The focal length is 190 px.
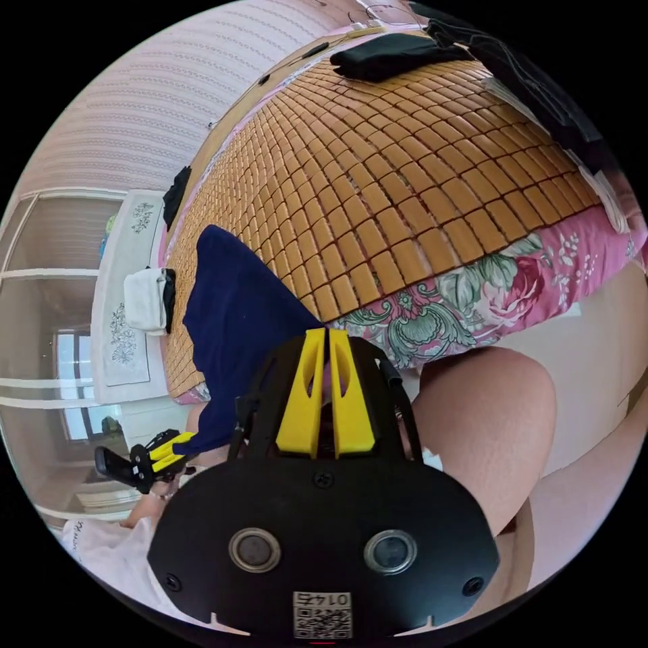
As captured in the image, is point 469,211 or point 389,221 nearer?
point 469,211

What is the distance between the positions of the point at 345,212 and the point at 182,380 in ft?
2.52

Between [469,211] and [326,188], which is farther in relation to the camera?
[326,188]

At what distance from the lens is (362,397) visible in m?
0.07

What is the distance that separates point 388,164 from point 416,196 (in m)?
0.06

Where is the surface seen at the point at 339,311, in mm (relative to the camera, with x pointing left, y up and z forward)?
(-14, 19, 190)

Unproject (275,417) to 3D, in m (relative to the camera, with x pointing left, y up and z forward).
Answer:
(0.019, -0.033, 0.065)

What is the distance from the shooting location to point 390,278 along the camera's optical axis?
0.516ft

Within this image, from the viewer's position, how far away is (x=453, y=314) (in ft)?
0.44

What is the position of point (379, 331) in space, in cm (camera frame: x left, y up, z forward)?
(-5.0, -0.1, 17.2)

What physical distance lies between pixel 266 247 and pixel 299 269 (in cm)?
8.6

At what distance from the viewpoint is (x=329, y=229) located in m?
0.19

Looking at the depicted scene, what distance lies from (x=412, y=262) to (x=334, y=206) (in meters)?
0.11

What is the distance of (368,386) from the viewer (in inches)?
3.06

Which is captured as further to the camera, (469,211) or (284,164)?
(284,164)

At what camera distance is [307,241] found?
0.21 meters

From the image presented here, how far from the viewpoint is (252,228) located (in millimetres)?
285

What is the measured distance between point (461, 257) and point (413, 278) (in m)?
0.04

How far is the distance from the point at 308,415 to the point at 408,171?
220mm

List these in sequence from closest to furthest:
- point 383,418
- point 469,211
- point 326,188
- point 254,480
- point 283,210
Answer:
point 254,480 < point 383,418 < point 469,211 < point 326,188 < point 283,210

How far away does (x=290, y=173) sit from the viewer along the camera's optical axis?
0.748 feet

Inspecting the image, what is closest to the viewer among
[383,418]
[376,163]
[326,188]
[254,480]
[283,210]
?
[254,480]

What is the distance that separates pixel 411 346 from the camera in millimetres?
160
